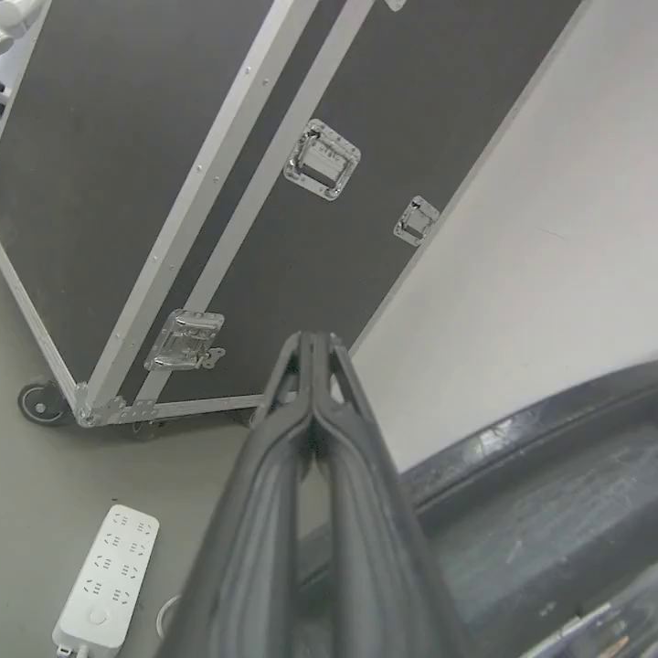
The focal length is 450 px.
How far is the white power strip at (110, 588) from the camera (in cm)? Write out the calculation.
Actual size ≈ 9.7 cm
Endpoints: (78, 575), (136, 599)
Size in the image = √((136 - 78)² + (599 - 575)²) = 63 px
Depth = focal length · actual size / size in the image = 450 · 9.7 / 63 = 69.3 cm
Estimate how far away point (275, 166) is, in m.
0.729
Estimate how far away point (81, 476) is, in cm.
86.6
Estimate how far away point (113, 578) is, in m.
0.695
